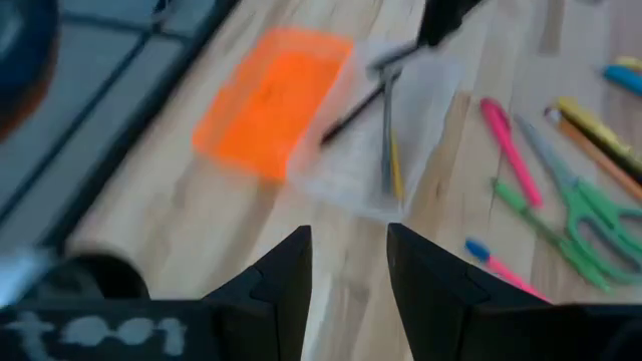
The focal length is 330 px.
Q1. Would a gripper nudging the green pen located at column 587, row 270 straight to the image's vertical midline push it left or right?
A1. left

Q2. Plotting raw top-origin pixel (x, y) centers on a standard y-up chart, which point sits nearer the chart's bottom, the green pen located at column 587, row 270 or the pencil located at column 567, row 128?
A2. the pencil

